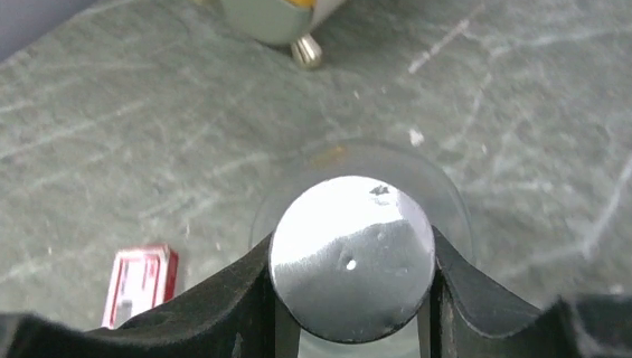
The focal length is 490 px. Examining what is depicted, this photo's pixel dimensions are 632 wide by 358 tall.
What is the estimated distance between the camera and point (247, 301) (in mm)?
90

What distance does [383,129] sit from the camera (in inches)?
14.98

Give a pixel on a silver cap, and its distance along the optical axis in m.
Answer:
(352, 260), 0.101 m

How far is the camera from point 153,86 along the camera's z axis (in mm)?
428

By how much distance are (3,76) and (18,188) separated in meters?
0.118

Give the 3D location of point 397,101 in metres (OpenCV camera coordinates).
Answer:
(0.067, -0.063, 0.391)

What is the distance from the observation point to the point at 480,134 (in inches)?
14.46

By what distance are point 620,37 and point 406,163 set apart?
23.2 centimetres

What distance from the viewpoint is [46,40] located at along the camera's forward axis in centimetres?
46.8

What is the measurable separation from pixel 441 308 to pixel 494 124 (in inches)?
12.60

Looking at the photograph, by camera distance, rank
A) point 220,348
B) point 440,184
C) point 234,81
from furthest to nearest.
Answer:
point 234,81, point 440,184, point 220,348

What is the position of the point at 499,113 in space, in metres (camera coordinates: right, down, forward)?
(0.147, -0.053, 0.374)

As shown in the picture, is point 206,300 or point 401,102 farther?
point 401,102

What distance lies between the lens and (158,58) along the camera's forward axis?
1.450ft

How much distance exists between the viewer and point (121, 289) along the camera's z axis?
331 millimetres

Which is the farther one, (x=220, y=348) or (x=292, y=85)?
(x=292, y=85)

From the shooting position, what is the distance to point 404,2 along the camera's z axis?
1.447 feet

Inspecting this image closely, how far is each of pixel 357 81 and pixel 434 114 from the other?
7.2 centimetres
